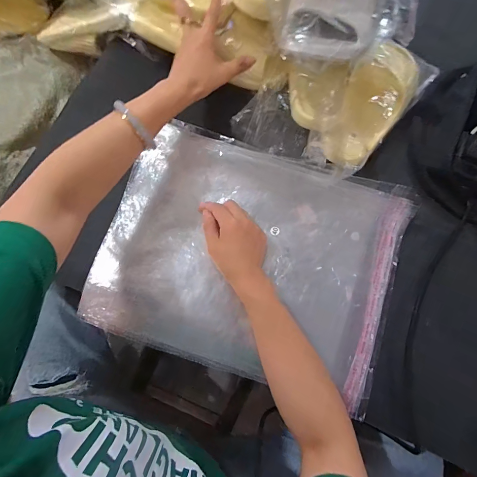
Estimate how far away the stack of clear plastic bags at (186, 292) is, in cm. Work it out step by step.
Edges: (113, 216), (383, 307)
Physical size: about 39.3 cm
Size in the image = sqrt((383 - 113)^2 + (307 - 216)^2) = 285 px
Focal length: about 290 px
Depth = focal length * physical size / size in the image = 290 * 39.3 / 285 = 40.0 cm
